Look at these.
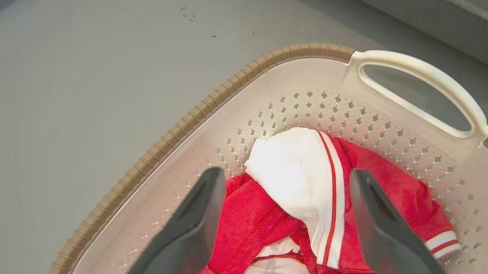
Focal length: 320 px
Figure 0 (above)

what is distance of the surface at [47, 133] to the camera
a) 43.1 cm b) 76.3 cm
a
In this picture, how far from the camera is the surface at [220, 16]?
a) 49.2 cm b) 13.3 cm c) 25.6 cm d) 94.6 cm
a
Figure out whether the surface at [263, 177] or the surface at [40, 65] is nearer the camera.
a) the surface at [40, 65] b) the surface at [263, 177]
b
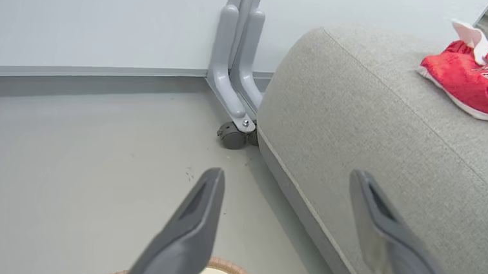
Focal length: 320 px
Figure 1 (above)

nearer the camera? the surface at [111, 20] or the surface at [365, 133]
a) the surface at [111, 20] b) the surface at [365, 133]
b
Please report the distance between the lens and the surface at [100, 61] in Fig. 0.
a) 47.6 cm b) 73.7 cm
a
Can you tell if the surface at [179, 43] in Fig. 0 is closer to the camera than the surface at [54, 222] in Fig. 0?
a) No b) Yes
a
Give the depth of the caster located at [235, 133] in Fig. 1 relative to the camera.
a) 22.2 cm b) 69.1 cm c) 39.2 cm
b
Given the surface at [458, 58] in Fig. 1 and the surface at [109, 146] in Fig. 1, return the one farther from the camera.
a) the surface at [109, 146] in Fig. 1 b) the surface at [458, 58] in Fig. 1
a
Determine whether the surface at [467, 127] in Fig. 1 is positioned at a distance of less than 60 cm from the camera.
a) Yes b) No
a
